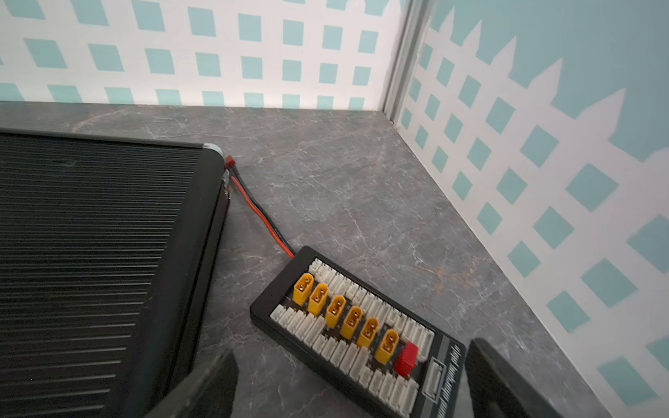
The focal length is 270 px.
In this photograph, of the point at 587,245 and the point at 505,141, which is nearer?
the point at 587,245

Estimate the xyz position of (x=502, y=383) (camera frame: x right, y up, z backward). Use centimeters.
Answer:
(4.7, -4.6, -7.3)

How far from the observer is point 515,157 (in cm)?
29.7

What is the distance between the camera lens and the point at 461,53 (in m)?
0.360

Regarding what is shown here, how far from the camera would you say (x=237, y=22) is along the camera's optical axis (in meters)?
0.383

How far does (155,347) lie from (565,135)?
0.344 m

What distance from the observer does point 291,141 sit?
37.0 centimetres

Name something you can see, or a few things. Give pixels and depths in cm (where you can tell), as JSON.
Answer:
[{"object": "connector board", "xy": [360, 336], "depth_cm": 18.2}, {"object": "red-and-black wire", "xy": [259, 212]}]

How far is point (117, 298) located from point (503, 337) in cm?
26.6

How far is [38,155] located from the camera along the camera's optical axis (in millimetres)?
195

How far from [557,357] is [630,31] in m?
0.244

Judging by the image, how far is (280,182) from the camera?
31.3cm

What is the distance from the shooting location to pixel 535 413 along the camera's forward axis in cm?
6.2

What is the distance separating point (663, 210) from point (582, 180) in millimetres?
57

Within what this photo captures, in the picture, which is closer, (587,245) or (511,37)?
(587,245)

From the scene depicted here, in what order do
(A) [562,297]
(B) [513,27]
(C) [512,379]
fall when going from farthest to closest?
(B) [513,27] → (A) [562,297] → (C) [512,379]

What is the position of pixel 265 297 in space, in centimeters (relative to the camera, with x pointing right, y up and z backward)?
(-4.9, -5.9, -19.9)

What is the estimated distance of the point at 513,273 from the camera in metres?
0.309
